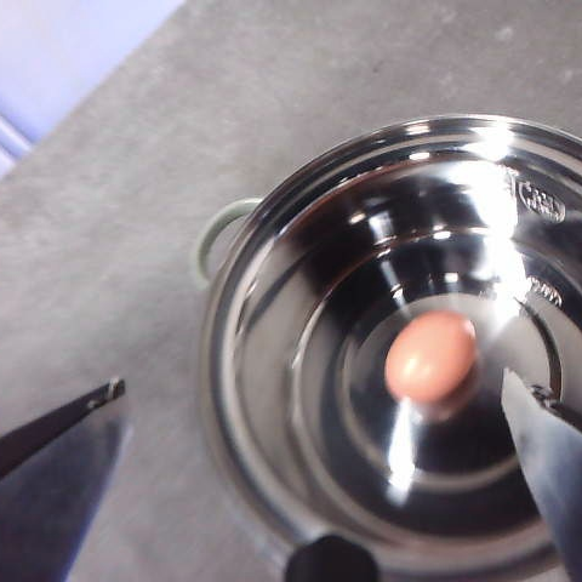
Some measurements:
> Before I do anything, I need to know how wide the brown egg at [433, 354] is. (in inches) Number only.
1.8
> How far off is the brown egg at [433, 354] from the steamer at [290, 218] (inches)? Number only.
4.4
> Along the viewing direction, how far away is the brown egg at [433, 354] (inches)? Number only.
11.7
